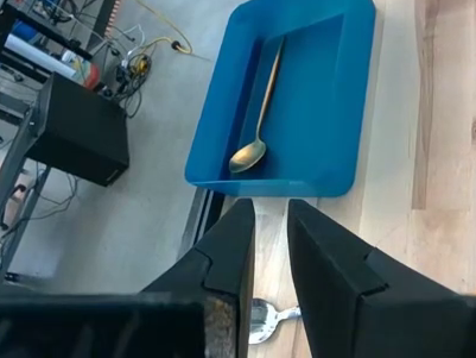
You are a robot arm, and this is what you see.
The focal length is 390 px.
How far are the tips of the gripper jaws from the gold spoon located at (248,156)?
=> 13.2 inches
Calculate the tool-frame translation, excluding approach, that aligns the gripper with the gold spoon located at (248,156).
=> right by 0.1 inches / down by 4.2 inches
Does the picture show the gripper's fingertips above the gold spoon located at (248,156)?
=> no
